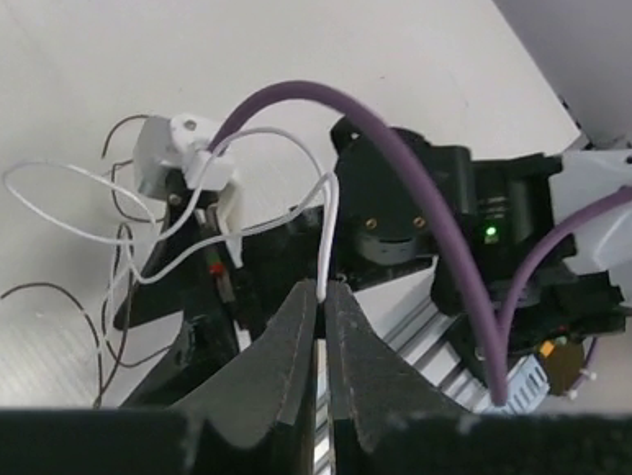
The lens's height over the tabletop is 0.477 m.
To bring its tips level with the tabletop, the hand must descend 0.346 m.
